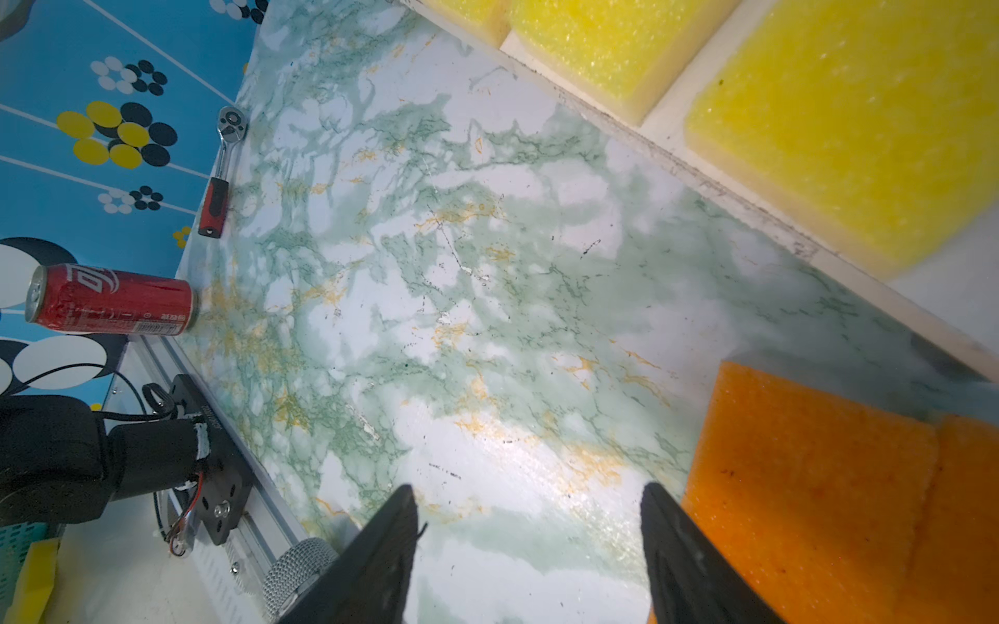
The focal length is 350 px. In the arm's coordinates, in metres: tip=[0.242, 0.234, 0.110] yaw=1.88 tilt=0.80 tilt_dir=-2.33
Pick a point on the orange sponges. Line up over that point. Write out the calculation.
Orange sponges: at (810, 487)
Where the gripper would land: (610, 443)
Error right in the image ≈ 0.079 m
Error up in the image ≈ -0.007 m
Image right, in the arm's axes = (cos(yaw), sin(yaw)) = (cos(1.88), sin(1.88)) = (-0.304, 0.953)
Image up, in the arm's axes = (-sin(yaw), cos(yaw)) = (-0.953, -0.304)
Move = error right · image right + error up · image up = 0.079 · (-0.304, 0.953) + (-0.007) · (-0.953, -0.304) = (-0.017, 0.077) m
Goal = tip + move = (0.242, 0.234) + (-0.017, 0.077) = (0.225, 0.311) m
Distance to move = √((-0.017)² + 0.077²) = 0.079 m
Lined up before the move (within 0.02 m)? 0.079 ≥ 0.02, so no
